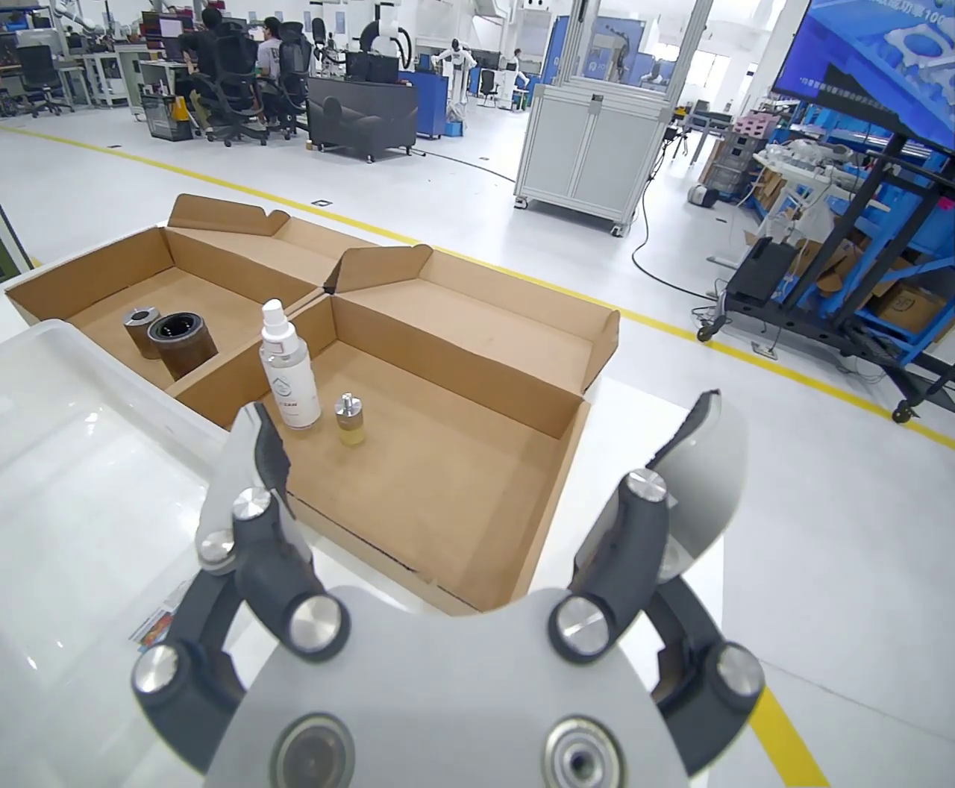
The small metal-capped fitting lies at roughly 33.5 cm from the camera.
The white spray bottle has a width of 3.9 cm.
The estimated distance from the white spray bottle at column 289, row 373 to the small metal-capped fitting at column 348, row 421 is 6.7 cm.
